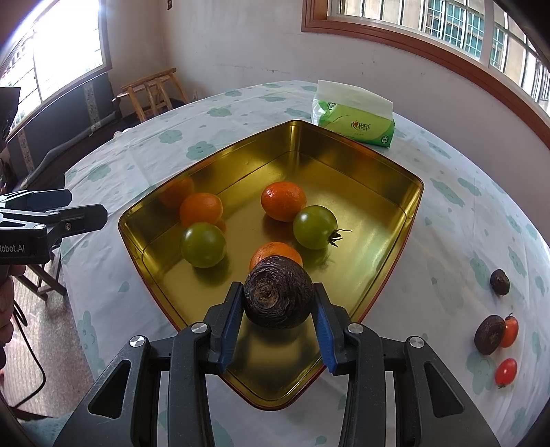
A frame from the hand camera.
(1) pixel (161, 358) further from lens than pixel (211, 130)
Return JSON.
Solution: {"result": false}
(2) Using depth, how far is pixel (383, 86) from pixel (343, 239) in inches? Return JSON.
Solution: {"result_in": 29.9}
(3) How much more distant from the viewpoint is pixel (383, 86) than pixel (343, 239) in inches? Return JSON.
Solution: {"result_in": 15.3}
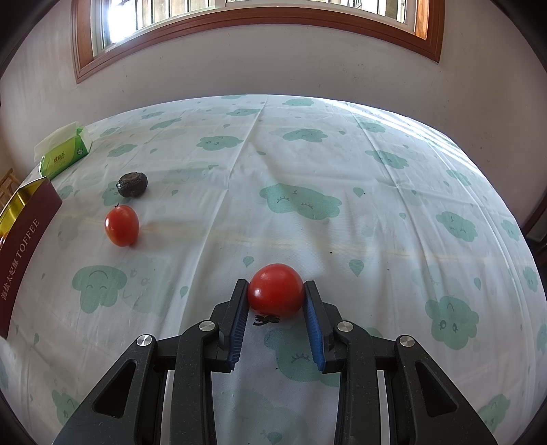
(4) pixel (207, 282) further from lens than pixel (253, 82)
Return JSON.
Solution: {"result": false}
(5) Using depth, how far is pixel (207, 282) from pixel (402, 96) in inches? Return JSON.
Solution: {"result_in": 32.0}
